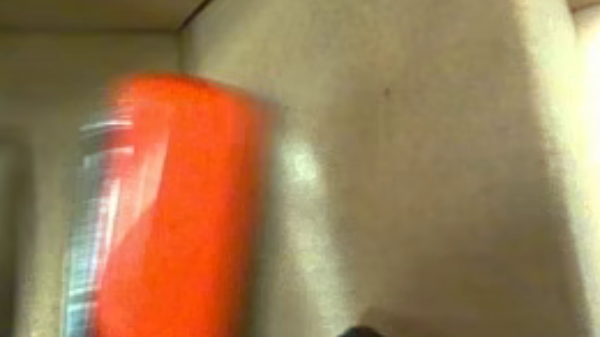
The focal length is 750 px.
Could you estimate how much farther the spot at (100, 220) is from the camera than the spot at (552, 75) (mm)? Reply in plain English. Something like 33 millimeters.
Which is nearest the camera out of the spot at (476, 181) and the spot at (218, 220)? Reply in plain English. The spot at (476, 181) is the nearer one.
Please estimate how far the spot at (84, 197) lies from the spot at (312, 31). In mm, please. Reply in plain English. Straight line: 67 millimeters.
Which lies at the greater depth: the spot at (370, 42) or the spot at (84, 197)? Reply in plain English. The spot at (84, 197) is deeper.
